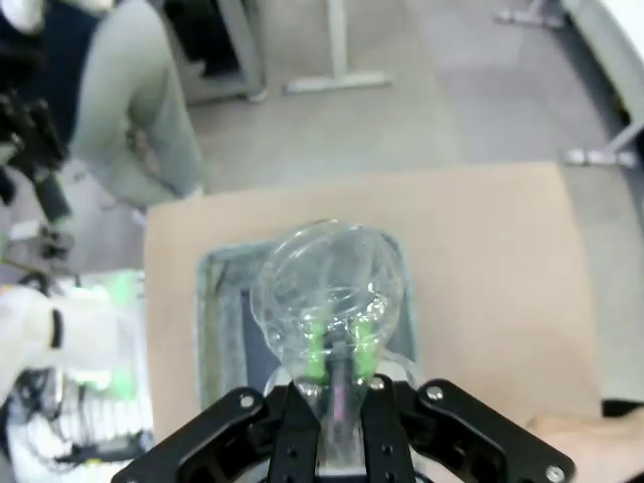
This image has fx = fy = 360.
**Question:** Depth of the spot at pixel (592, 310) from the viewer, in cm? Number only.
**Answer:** 40

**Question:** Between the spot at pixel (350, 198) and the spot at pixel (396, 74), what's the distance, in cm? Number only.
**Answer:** 135

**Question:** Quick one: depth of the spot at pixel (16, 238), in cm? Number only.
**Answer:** 139

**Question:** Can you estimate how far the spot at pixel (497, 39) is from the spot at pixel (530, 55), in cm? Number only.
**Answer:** 20

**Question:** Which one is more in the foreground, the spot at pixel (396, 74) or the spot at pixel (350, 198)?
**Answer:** spot at pixel (350, 198)

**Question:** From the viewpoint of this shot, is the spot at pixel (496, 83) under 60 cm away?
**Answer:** No.

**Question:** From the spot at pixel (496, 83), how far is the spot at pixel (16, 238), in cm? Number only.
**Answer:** 248

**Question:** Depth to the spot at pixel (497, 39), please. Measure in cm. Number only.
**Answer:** 160

